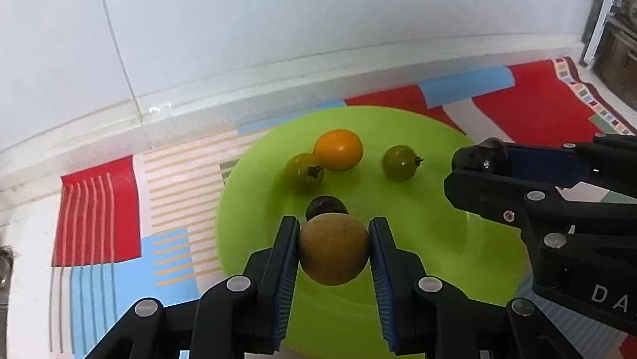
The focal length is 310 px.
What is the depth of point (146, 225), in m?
0.206
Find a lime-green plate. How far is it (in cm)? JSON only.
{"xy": [437, 259], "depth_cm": 19.1}
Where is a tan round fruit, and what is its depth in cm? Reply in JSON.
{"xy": [334, 249], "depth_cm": 10.2}
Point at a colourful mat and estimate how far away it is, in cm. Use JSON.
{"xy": [99, 209], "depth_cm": 20.5}
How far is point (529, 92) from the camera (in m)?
0.351
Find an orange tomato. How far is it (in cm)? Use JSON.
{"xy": [337, 148], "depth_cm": 23.4}
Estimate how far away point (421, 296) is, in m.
0.072
